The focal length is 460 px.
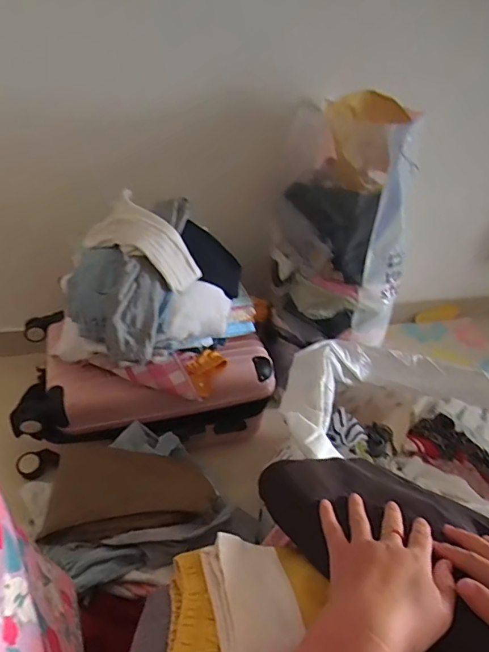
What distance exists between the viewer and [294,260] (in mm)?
1102

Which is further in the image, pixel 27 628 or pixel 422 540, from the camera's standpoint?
pixel 422 540

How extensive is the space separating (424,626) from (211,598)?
15.7 cm

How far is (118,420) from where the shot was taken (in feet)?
3.37

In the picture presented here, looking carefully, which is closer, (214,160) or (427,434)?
(427,434)

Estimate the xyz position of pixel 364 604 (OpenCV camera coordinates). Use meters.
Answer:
(0.081, 0.188, 0.307)

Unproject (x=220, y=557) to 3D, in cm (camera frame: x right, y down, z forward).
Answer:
(-2.1, 19.9, 39.2)

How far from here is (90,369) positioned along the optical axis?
1027 millimetres

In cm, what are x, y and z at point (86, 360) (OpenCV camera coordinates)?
(-35.8, 7.9, 103.3)

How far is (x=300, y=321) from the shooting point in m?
1.16

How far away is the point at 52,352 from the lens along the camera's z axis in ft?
3.40

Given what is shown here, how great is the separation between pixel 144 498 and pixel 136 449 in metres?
0.11

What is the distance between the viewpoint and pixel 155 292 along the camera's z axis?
88.5 cm

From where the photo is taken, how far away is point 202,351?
1069 millimetres

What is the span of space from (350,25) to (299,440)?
829mm

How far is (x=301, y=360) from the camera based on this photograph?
0.84 meters

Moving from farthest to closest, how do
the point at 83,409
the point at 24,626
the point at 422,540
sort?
the point at 83,409 → the point at 422,540 → the point at 24,626

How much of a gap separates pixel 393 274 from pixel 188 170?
2.262 feet

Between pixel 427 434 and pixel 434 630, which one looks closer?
pixel 434 630

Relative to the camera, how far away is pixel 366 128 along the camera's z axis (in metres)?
1.07

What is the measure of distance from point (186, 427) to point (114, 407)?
6.87 inches

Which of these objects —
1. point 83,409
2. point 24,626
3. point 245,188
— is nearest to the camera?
point 24,626

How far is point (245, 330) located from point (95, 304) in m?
0.38
